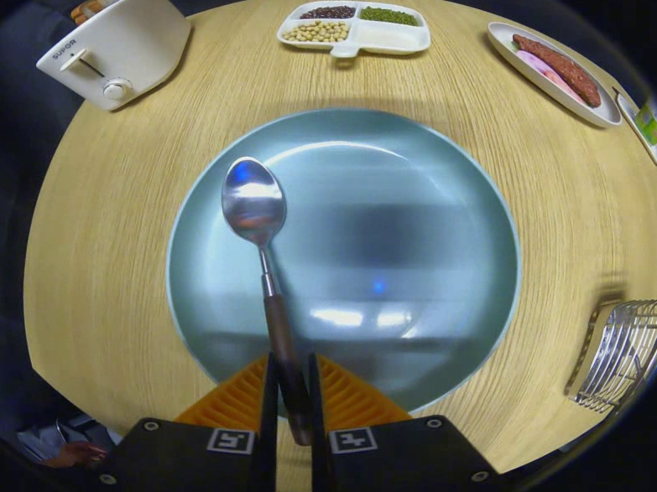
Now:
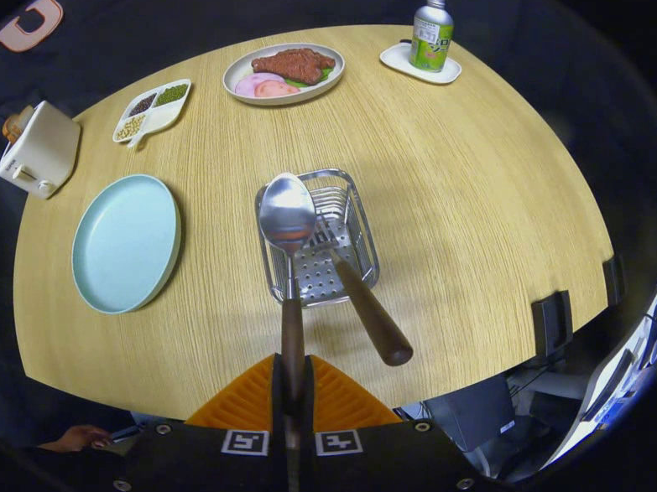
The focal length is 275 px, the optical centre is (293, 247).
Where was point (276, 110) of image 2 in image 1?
[570, 117]
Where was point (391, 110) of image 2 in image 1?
[638, 185]
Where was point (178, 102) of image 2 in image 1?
[412, 29]
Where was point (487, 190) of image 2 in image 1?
out of view
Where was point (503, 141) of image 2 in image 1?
out of view
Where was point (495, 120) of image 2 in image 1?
out of view
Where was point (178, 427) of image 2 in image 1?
on the gripper
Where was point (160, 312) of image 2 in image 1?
hidden
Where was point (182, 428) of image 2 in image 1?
on the gripper
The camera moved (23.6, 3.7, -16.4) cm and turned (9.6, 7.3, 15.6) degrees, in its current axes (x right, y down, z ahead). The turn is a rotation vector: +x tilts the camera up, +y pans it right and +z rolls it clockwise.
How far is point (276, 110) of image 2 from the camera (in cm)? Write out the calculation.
Match in image 1: (570, 117)
Lens distortion: too large to triangulate
Depth: about 34.9 cm
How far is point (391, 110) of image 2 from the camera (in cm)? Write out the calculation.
Match in image 1: (638, 185)
Lens distortion: too large to triangulate
Depth: about 31.0 cm
